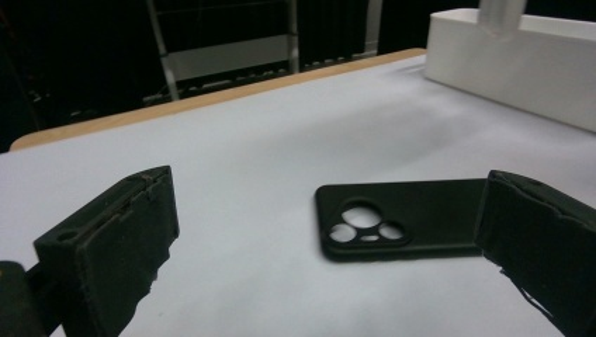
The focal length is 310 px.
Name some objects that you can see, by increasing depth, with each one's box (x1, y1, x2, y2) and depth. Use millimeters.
black phone case: [315, 178, 486, 261]; 227 mm
white plastic box: [425, 8, 596, 132]; 352 mm

